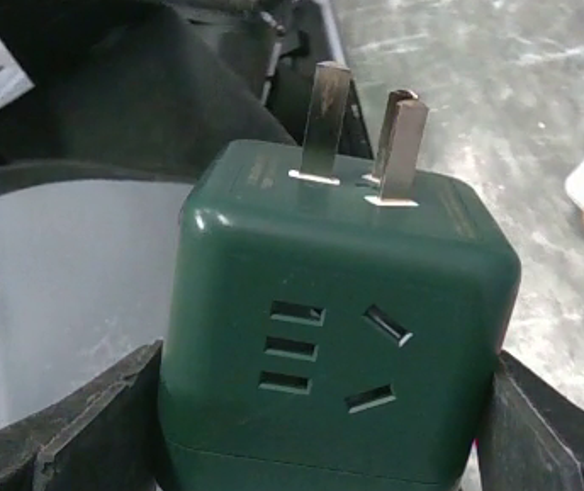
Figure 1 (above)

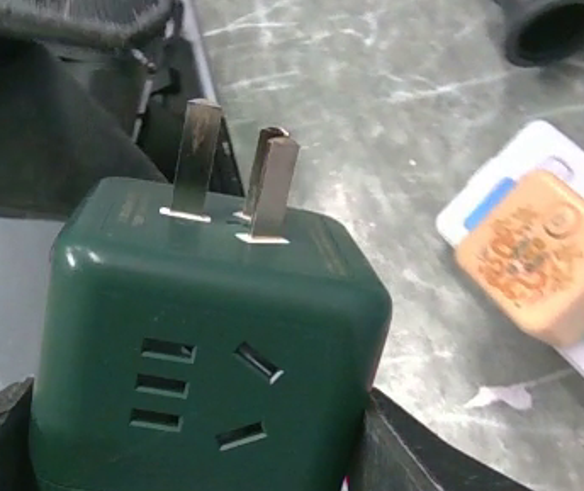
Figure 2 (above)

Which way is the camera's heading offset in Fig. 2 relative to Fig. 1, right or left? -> right
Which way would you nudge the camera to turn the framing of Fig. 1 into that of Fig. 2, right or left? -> right
